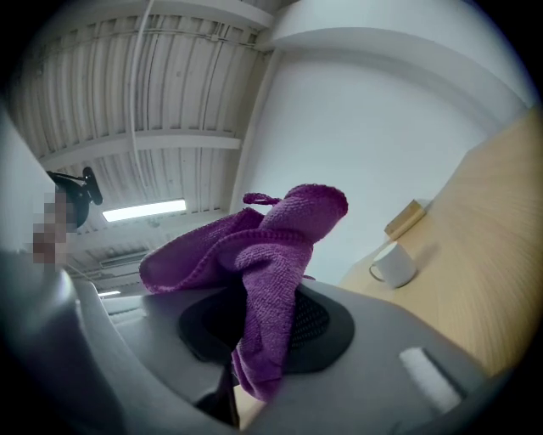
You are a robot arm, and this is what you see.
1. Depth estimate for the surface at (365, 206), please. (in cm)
About 71 centimetres
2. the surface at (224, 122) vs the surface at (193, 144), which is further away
The surface at (224, 122)
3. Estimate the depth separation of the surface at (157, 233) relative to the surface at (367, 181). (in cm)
About 154 centimetres
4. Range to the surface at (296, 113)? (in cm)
About 98 centimetres
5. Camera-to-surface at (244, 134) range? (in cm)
About 152 centimetres
